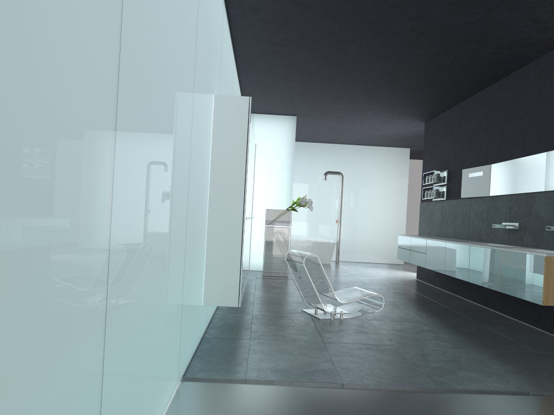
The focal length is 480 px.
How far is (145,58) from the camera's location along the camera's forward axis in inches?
87.2

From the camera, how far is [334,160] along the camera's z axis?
15.4 m

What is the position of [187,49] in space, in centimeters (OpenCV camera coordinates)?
(-62, -116, 330)

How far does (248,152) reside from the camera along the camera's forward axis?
198 inches

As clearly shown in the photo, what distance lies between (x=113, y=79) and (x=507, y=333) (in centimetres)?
594

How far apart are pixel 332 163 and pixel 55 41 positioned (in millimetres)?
14378

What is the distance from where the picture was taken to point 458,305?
807cm

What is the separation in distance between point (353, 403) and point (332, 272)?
8.57 m

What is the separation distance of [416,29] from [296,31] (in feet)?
5.03

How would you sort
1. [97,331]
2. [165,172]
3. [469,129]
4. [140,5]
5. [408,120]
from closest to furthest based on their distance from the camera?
[97,331] → [140,5] → [165,172] → [469,129] → [408,120]

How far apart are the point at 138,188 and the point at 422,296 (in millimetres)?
7626

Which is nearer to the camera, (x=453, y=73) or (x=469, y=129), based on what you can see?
(x=453, y=73)

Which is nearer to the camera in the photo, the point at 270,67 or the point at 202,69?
the point at 202,69

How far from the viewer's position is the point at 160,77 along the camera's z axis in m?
2.53

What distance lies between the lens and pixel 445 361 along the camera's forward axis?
471 centimetres

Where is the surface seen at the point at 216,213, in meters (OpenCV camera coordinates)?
(-0.63, -0.05, 5.02)

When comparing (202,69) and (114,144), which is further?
(202,69)

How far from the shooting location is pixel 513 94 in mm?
7490

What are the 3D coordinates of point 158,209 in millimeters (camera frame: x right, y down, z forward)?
(-657, -48, 2664)

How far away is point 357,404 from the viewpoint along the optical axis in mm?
3528

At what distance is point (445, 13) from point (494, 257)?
3.10 metres

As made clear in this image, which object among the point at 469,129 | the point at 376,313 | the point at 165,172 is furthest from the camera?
the point at 469,129

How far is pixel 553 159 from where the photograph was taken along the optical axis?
20.6ft
